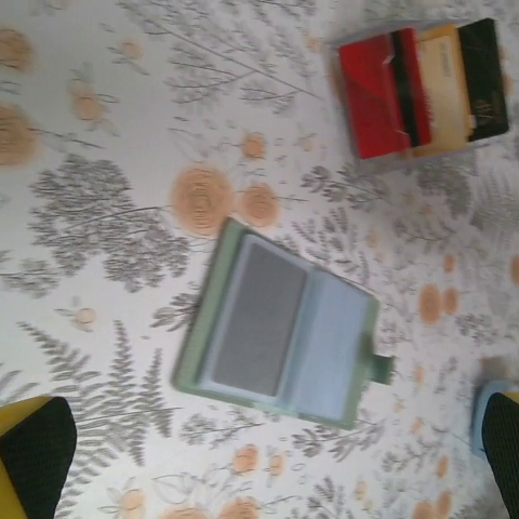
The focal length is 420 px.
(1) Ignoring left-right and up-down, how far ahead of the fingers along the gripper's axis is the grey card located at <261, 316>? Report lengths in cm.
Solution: The grey card located at <261, 316> is 15.1 cm ahead.
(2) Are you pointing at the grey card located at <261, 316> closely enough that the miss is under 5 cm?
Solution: no
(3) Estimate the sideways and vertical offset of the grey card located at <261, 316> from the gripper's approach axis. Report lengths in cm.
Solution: In the tool frame, pointing the fingers straight at the grey card located at <261, 316> calls for a shift of 0.8 cm left and 7.4 cm down.
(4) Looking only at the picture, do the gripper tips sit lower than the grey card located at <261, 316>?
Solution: Yes.
